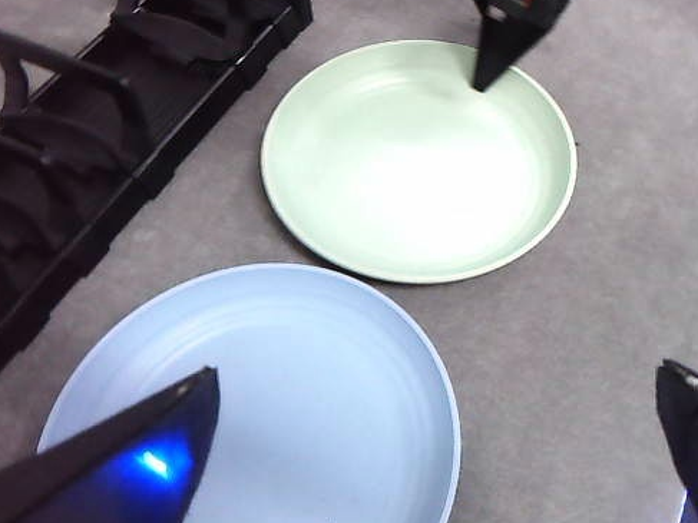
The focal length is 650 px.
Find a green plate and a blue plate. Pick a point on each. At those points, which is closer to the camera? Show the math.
Green plate: pixel (413, 168), depth ≈ 43.7 cm
Blue plate: pixel (258, 440), depth ≈ 33.5 cm
Comparison: 33.5 < 43.7
Answer: blue plate
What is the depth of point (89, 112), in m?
0.440
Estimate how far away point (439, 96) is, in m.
0.475
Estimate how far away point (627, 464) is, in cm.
33.7
